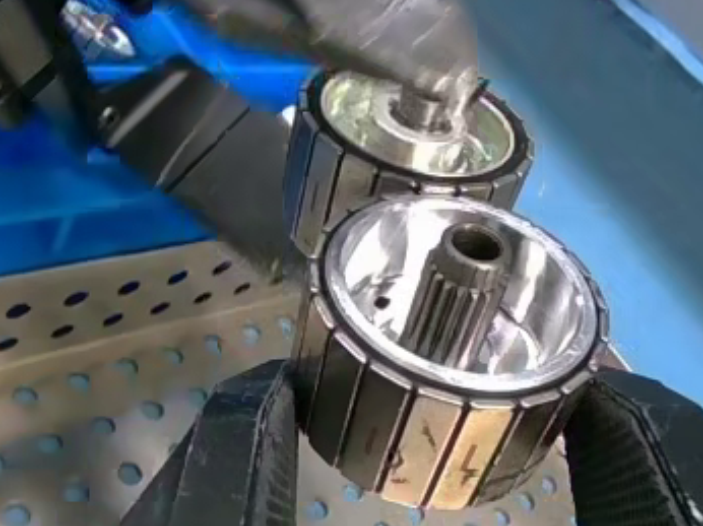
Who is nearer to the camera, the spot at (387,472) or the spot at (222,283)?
The spot at (387,472).
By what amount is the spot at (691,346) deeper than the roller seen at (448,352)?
27.1 cm.
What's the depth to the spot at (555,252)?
9.4 cm.
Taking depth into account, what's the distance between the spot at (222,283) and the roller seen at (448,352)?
15.6 cm.
